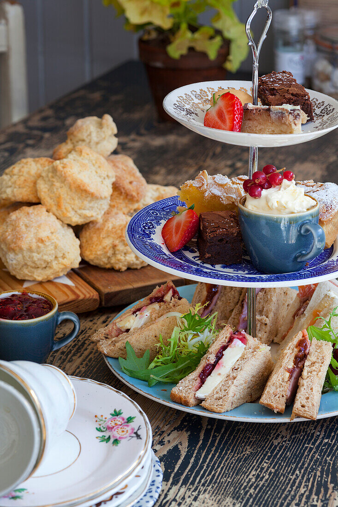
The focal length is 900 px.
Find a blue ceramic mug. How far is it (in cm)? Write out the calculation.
Location: (281, 238)
Endpoints: (241, 234), (324, 242)
Apparent size = √((324 - 241)² + (242 - 234)²) = 83 px
True size ≈ 6.5 cm
Depth = focal length · true size / apparent size = 900 · 6.5 / 83 = 70.5 cm
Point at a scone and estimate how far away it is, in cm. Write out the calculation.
Location: (77, 186)
Endpoints: (51, 212), (104, 158)
Apparent size = √((104 - 51)² + (212 - 158)²) = 76 px
True size ≈ 7.5 cm
Depth = focal length · true size / apparent size = 900 · 7.5 / 76 = 88.8 cm
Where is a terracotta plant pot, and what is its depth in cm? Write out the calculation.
Location: (177, 69)
Endpoints: (146, 73), (222, 65)
Apparent size = √((222 - 146)² + (73 - 65)²) = 76 px
True size ≈ 11.3 cm
Depth = focal length · true size / apparent size = 900 · 11.3 / 76 = 133.8 cm
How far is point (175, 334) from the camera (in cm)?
75.0
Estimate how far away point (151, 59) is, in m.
1.339
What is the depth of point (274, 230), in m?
0.699
